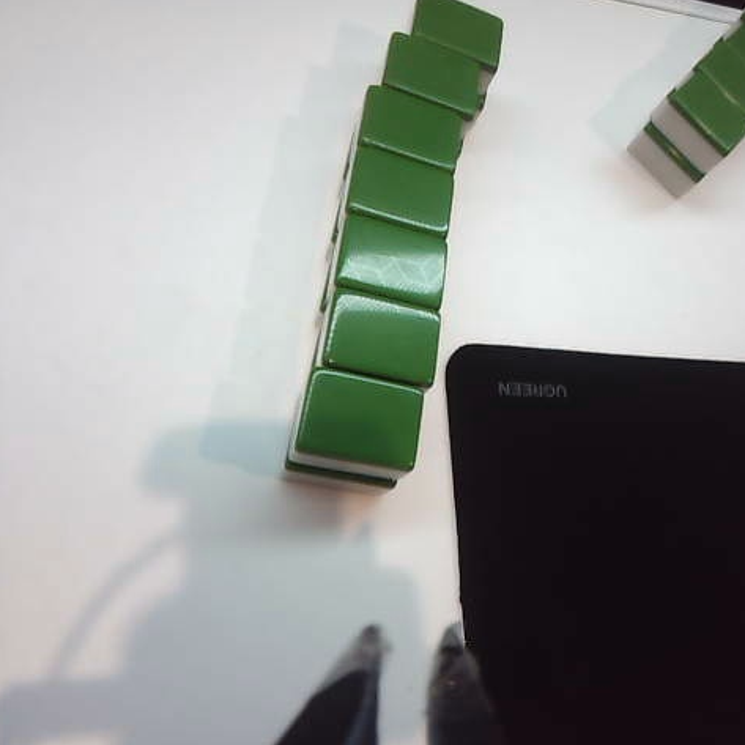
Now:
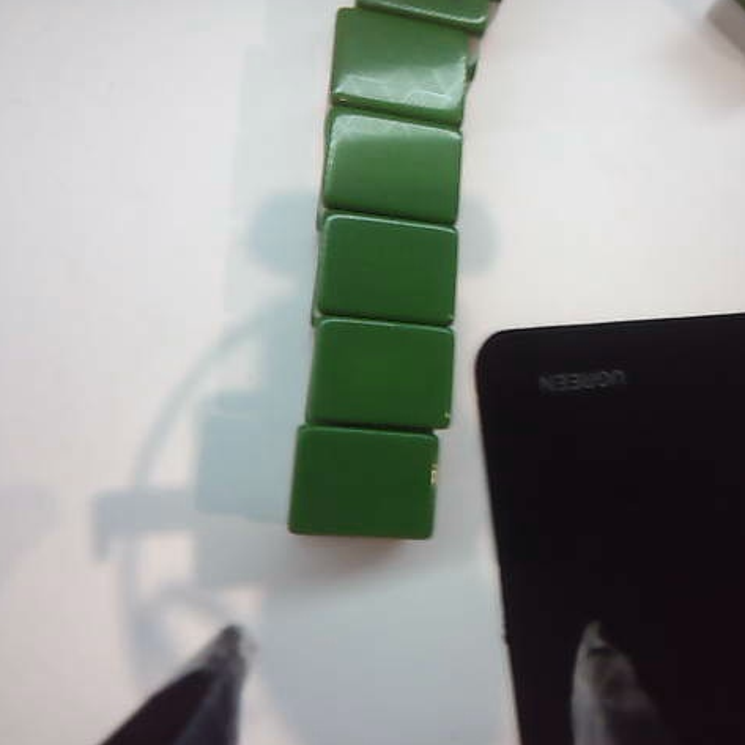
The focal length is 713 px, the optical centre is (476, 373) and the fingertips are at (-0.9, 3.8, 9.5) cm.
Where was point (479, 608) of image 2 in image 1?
[438, 570]
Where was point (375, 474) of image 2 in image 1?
[372, 413]
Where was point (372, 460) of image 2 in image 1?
[370, 401]
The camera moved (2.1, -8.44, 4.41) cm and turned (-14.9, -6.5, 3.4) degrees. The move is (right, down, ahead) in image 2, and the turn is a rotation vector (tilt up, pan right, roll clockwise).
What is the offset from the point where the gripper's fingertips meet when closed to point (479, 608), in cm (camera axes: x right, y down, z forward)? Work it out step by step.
In image 1: (438, 570)
Lens distortion: small
With the camera's turn undone = (438, 570) rotated by (14.9, 6.5, -3.4) degrees = (525, 379)
Shift in y = 379 − 608 = -229 px
Pixels from centre = 379 − 373 = 6 px
Depth = (focal length × move down − pixels from centre × move ahead) / shift = (713 × (-8.44) − 6 × 4.41) / (-229) = (-6017.72 − 26.46) / (-229) = -6044.18 / (-229) = 26.4 cm
Right of the camera = (x − centre x) × depth / focal length = (479 − 476) × 26.4 / 713 = 0.1 cm
Down from the camera = (y − centre y) × depth / focal length = (608 − 373) × 26.4 / 713 = 8.7 cm
From the fingertips = (right, down, depth) − fingertips = (0.1, 8.7, 26.4) − (-0.9, 3.8, 9.5) = (1.0, 4.9, 16.9) cm
Between the fingers? no
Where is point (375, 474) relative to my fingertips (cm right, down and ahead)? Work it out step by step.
In image 1: (372, 413)
Lens distortion: small
With the camera's turn undone = (372, 413) rotated by (14.9, 6.5, -3.4) degrees = (450, 230)
Shift in y = 230 − 474 = -244 px
Pixels from centre = 230 − 373 = -143 px
Depth = (focal length × move down − pixels from centre × move ahead) / shift = (713 × (-8.44) − (-143) × 4.41) / (-244) = (-6017.72 − (-630.63)) / (-244) = -5387.09 / (-244) = 22.1 cm
Right of the camera = (x − centre x) × depth / focal length = (375 − 476) × 22.1 / 713 = -3.1 cm
Down from the camera = (y − centre y) × depth / focal length = (474 − 373) × 22.1 / 713 = 3.1 cm
From the fingertips = (right, down, depth) − fingertips = (-3.1, 3.1, 22.1) − (-0.9, 3.8, 9.5) = (-2.2, -0.7, 12.6) cm
Between the fingers? no
